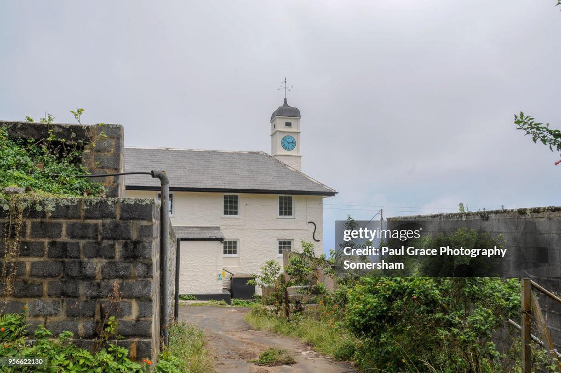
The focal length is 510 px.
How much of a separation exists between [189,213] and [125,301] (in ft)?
67.0

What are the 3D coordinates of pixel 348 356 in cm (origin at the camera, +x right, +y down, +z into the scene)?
(119, 295, 882)

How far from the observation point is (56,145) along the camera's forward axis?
9109mm

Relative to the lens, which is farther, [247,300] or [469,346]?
[247,300]

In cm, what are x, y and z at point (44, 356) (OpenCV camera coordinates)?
(-272, 195, 585)

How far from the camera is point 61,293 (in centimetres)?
610

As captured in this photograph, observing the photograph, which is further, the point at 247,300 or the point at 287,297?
the point at 247,300

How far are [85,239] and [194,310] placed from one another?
44.1ft

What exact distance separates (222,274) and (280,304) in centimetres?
1078

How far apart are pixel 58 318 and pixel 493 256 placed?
6.28 meters

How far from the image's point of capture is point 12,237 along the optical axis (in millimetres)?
6082

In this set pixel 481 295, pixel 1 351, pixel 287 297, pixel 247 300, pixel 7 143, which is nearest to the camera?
pixel 1 351

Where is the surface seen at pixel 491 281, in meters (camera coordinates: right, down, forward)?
(2.96, 1.32, 7.11)

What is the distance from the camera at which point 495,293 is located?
6.83 metres

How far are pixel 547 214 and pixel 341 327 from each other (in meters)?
4.28

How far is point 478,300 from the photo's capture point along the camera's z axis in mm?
6957

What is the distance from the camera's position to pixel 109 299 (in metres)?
6.15

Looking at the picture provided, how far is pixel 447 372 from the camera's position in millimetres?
6621

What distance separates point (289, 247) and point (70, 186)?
67.5ft

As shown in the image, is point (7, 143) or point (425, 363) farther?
point (7, 143)

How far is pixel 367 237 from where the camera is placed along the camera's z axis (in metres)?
9.12

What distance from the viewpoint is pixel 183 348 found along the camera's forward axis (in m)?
8.37

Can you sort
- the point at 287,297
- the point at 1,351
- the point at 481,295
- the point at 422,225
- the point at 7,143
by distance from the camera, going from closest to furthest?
1. the point at 1,351
2. the point at 481,295
3. the point at 7,143
4. the point at 422,225
5. the point at 287,297
